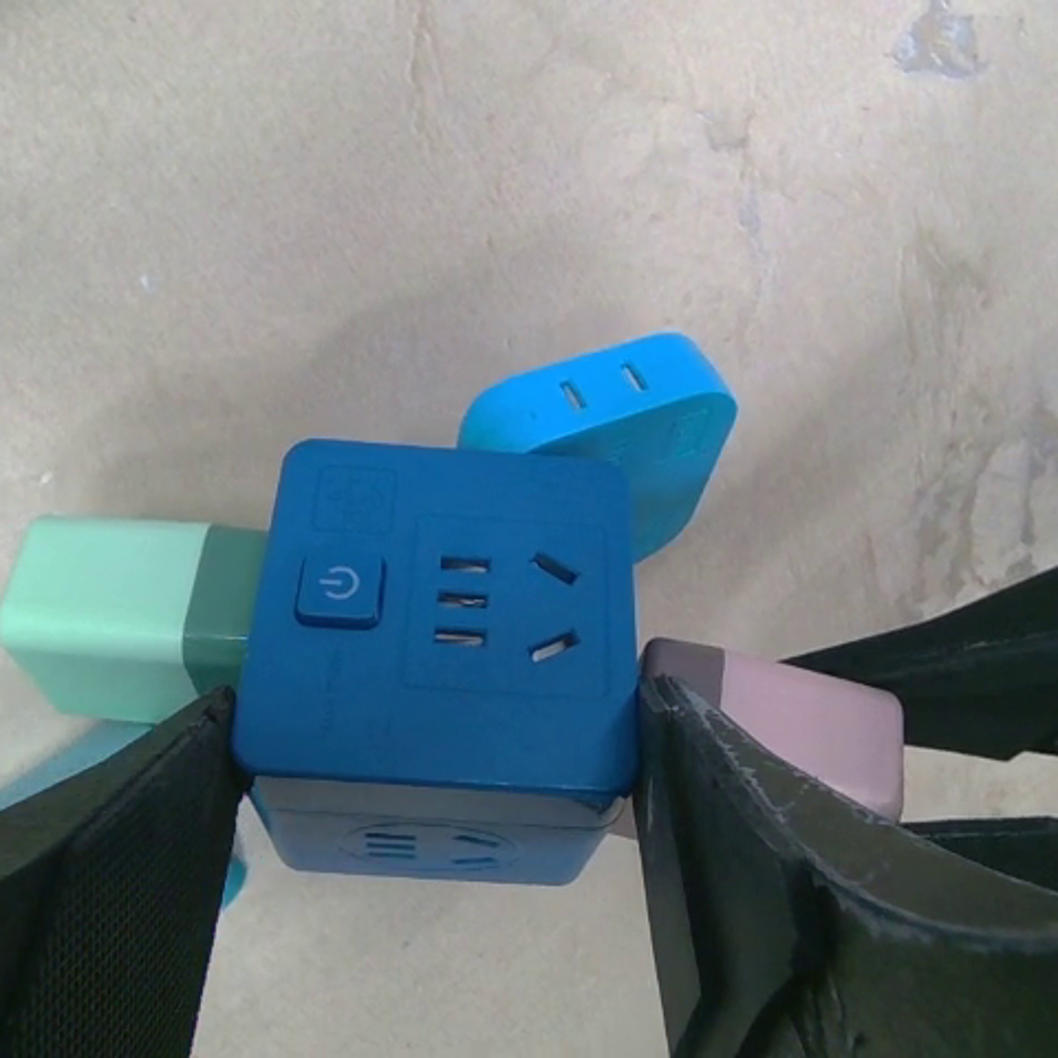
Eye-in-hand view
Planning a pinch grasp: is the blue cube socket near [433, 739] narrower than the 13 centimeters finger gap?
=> Yes
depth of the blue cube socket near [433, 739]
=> 13.5 centimeters
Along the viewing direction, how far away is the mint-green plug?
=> 15.3 centimeters
